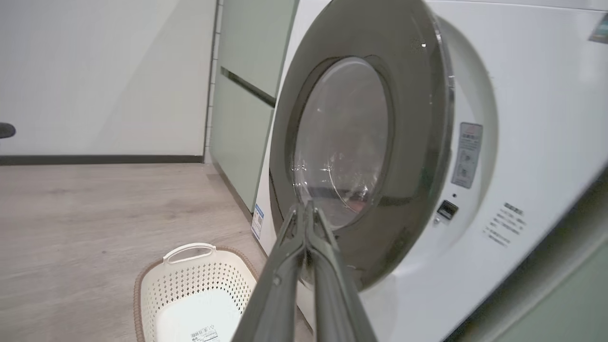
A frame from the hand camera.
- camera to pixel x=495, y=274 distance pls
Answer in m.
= 0.267
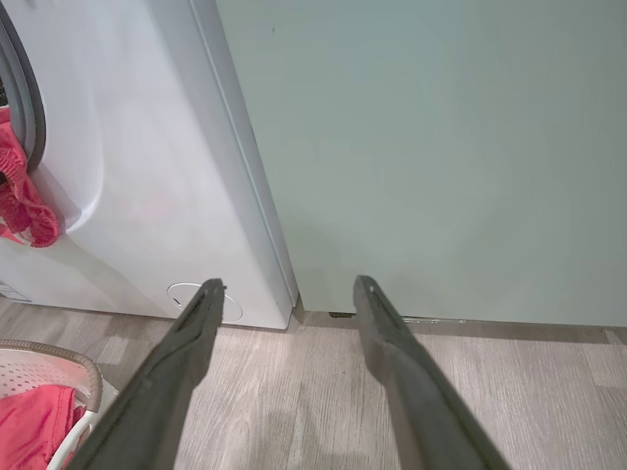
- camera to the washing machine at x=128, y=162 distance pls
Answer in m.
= 0.264
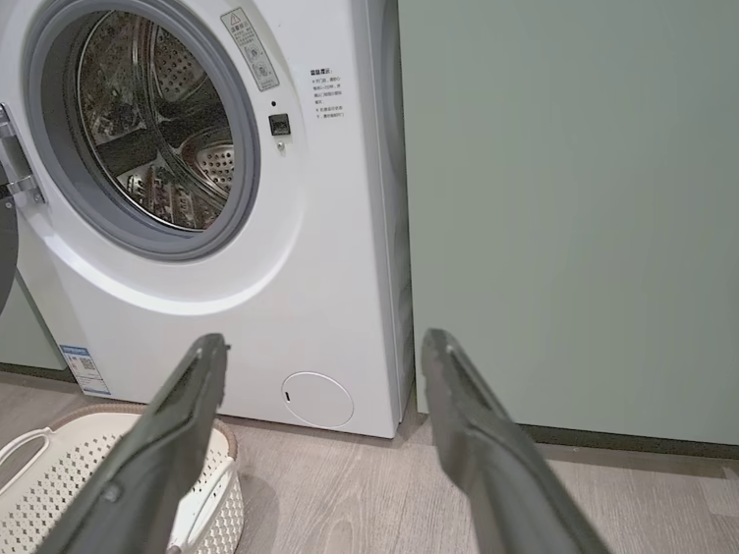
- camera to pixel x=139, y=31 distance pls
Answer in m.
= 0.589
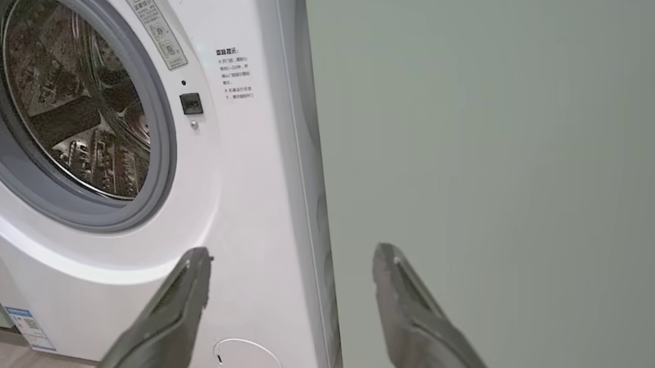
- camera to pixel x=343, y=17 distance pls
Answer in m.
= 0.342
